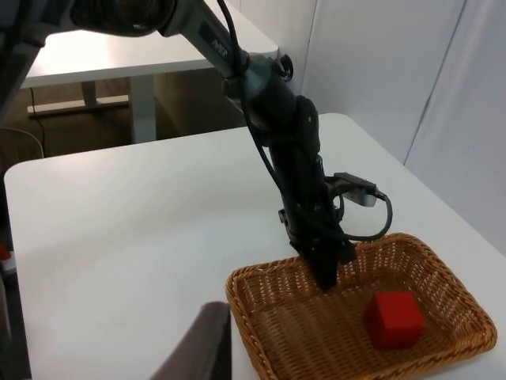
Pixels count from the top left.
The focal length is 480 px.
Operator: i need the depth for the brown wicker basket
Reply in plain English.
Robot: The camera is 23.8 inches from the brown wicker basket.
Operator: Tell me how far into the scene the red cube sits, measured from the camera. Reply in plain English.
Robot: Roughly 22.4 inches from the viewpoint.
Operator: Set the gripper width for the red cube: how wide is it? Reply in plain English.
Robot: It measures about 2.8 inches.
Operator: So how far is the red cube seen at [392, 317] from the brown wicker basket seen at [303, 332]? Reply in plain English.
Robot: Straight line: 4.3 inches.
